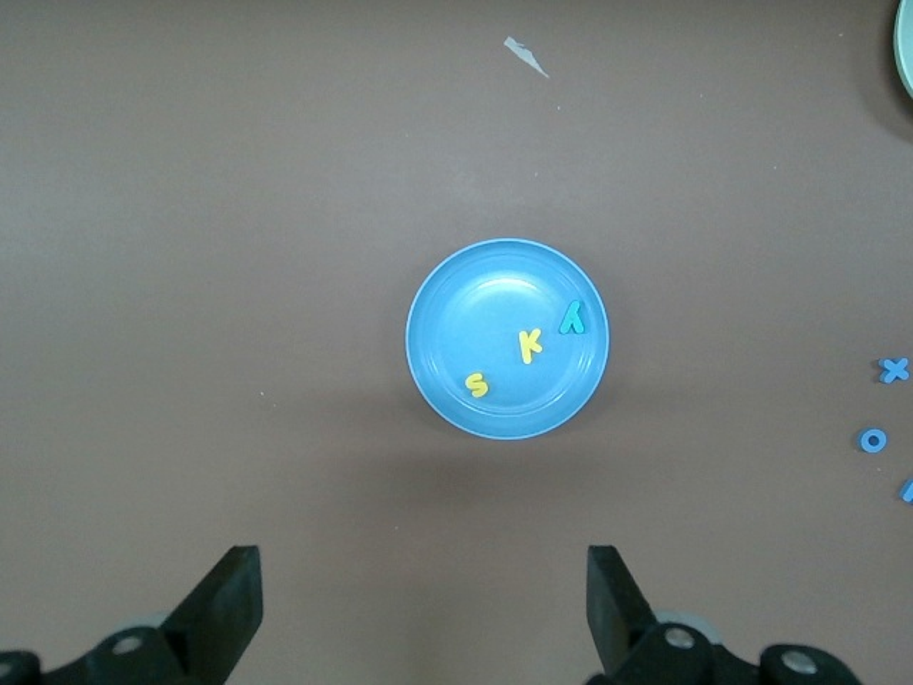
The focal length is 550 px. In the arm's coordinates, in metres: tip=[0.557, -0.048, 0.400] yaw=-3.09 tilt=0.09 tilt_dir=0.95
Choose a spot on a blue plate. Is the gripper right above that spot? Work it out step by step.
Blue plate: pixel (508, 321)
Where the gripper would land: (472, 348)
Offset right in the picture ≈ 0.037 m
Offset up in the picture ≈ 0.026 m
Picture right, in the arm's axes = (cos(yaw), sin(yaw)) = (cos(-3.09), sin(-3.09)) = (-0.999, -0.052)
Picture up, in the arm's axes = (-sin(yaw), cos(yaw)) = (0.052, -0.999)
Move = offset right * picture right + offset up * picture up = 0.037 * (-0.999, -0.052) + 0.026 * (0.052, -0.999) = (-0.036, -0.028) m
Target = tip + move = (0.557, -0.048) + (-0.036, -0.028) = (0.521, -0.076) m
Length of the move = sqrt((-0.036)^2 + (-0.028)^2) = 0.046 m
Lined up (within 0.02 m)? 0.046 >= 0.02, so no
